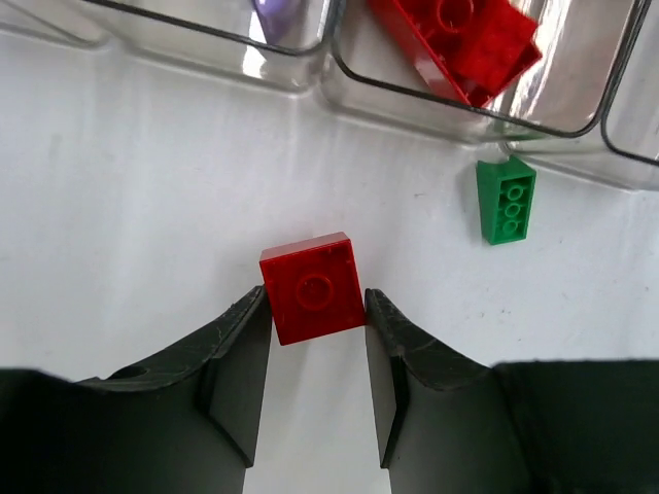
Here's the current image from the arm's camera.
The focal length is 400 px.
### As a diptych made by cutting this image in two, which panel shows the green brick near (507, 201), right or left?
right

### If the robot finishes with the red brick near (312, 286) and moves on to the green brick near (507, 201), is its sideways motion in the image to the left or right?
right

